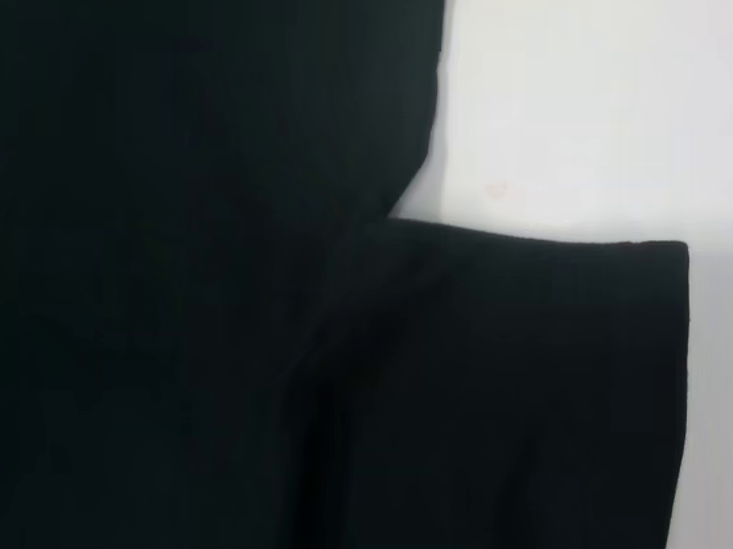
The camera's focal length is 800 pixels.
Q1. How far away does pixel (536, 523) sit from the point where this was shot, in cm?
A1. 20.2 cm.

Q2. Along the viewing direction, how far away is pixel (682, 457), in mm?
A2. 199 mm.

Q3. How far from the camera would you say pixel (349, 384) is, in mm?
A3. 224 mm.

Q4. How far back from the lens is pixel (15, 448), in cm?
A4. 24.4 cm.

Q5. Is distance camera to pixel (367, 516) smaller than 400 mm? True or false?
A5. True.

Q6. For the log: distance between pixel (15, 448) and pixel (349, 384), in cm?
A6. 10.6 cm.

